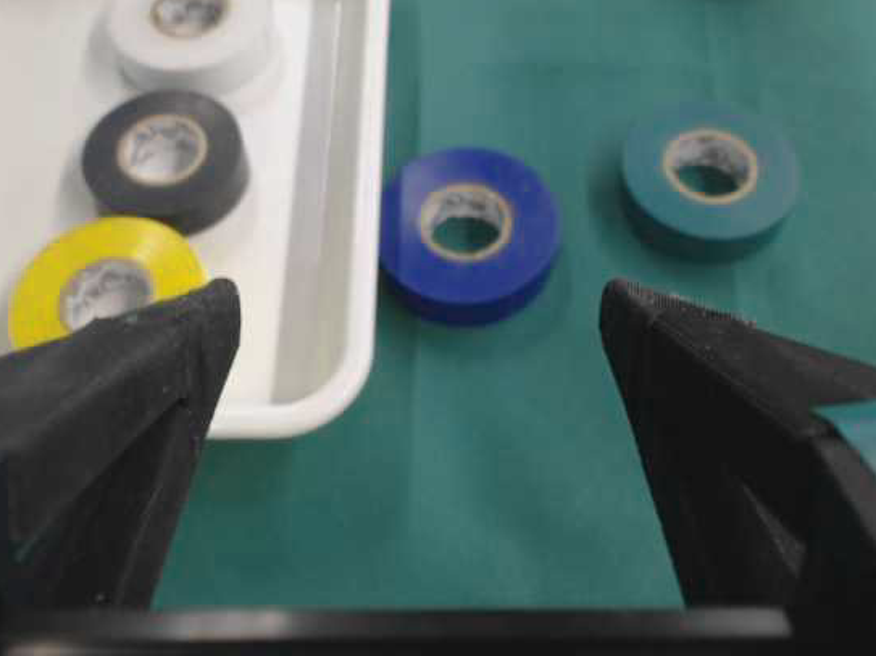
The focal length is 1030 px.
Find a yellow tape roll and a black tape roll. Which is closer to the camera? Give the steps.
Yellow tape roll: at (107, 268), depth ~ 40.2 cm
Black tape roll: at (165, 160), depth ~ 44.6 cm
Compare the depths: 40.2 < 44.6
Answer: yellow tape roll
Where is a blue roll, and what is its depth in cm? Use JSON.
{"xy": [450, 286], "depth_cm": 38.9}
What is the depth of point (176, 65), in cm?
45.1
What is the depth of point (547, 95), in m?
0.461
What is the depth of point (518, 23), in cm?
48.6
